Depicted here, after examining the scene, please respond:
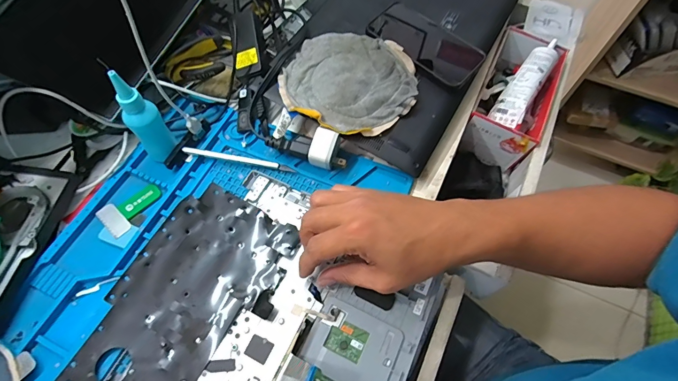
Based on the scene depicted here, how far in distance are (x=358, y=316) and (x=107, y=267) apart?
0.258m

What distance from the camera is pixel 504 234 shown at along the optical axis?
30.2 cm

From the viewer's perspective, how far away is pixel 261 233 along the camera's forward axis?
1.243ft

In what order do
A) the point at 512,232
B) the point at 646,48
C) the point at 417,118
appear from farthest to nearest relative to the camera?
the point at 646,48 → the point at 417,118 → the point at 512,232

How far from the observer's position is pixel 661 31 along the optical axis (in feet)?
2.797

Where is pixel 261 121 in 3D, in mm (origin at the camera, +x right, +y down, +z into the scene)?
(-97, -87, 456)

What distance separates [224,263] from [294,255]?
7.1cm

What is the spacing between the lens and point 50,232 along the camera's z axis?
387 millimetres

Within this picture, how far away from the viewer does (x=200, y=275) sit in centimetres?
36.0

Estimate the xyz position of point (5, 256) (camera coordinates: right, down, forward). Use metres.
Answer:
(-0.334, 0.067, 0.363)

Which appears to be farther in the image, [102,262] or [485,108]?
[485,108]

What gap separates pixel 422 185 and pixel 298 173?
144 millimetres

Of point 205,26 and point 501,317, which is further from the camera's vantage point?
point 501,317

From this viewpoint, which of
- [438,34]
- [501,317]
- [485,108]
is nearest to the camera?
[438,34]

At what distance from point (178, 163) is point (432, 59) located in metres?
0.356

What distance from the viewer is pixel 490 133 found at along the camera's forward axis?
0.480 metres

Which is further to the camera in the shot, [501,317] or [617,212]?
[501,317]

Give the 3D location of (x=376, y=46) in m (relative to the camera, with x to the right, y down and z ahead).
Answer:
(0.047, -0.181, 0.455)

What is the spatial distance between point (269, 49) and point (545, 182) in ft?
3.925

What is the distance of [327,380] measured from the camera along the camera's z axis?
0.321 metres

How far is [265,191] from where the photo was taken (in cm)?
40.9

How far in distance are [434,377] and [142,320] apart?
28.1 centimetres

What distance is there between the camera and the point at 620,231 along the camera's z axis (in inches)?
12.24
